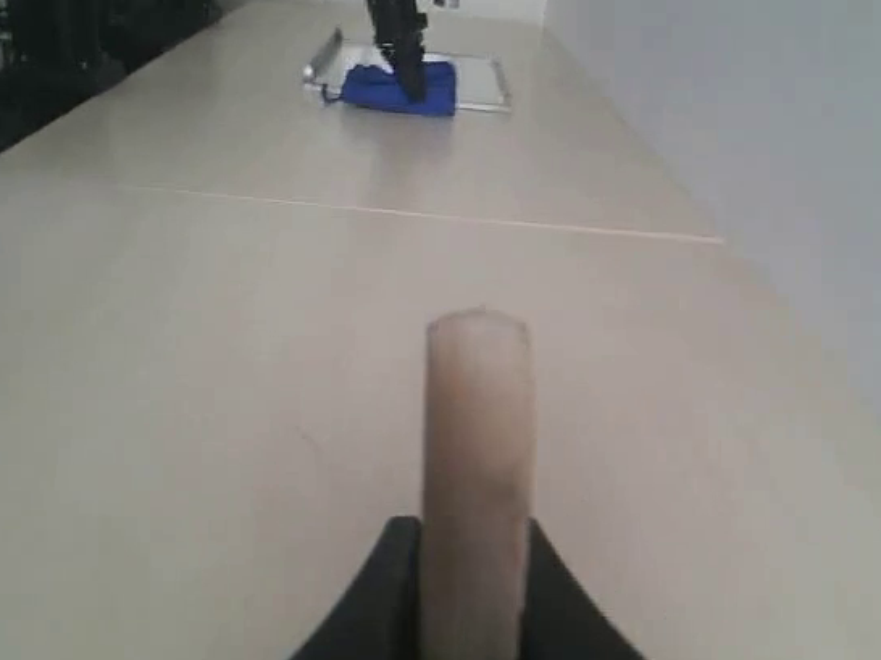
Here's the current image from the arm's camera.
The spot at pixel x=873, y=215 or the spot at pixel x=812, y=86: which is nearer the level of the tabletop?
The one that's lower is the spot at pixel x=873, y=215.
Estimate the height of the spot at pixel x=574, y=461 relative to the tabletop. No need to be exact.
Measured up from the tabletop, the spot at pixel x=574, y=461 is at 0.00 m.
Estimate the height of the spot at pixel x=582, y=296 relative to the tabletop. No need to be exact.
Measured up from the tabletop, the spot at pixel x=582, y=296 is at 0.00 m.
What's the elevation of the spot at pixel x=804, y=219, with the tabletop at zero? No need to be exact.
Measured up from the tabletop, the spot at pixel x=804, y=219 is at 0.07 m.
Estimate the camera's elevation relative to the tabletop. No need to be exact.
The camera is 0.26 m above the tabletop.
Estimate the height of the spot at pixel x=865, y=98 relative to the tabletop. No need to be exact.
Relative to the tabletop, the height of the spot at pixel x=865, y=98 is 0.16 m.
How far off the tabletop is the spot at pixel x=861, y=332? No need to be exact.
Relative to the tabletop, the height of the spot at pixel x=861, y=332 is 0.03 m.
